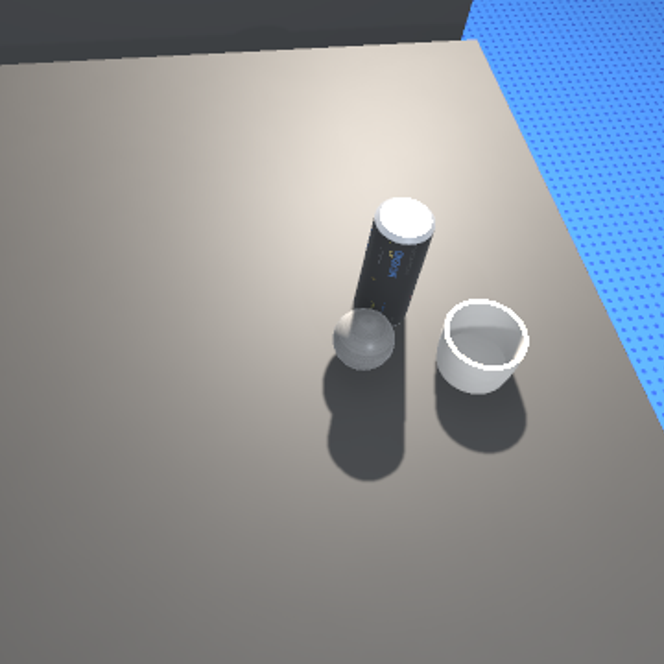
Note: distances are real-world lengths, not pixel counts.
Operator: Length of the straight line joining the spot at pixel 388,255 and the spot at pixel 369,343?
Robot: 0.080 m
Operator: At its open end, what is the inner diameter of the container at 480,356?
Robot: 0.069 m
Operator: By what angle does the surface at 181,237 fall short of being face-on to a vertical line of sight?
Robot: 0 degrees
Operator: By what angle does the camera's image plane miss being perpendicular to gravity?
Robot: 35 degrees
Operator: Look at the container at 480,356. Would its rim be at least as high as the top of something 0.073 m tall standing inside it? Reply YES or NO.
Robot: NO
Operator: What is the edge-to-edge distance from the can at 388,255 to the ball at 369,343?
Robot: 0.007 m
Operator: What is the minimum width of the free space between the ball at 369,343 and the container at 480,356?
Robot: 0.042 m
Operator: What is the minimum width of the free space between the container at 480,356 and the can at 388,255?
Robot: 0.039 m
